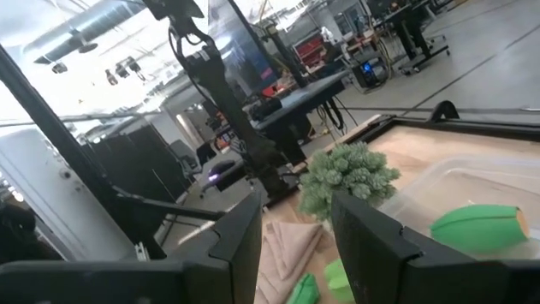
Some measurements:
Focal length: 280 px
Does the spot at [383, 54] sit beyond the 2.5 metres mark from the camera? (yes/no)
Yes.
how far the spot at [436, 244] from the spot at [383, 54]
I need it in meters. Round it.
5.4 metres.
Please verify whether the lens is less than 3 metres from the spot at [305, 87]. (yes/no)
Yes.
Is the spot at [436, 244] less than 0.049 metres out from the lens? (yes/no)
No.
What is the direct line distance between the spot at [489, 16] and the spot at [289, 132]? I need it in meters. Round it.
5.6 metres.
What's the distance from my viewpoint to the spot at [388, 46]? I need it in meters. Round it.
4.9 metres.
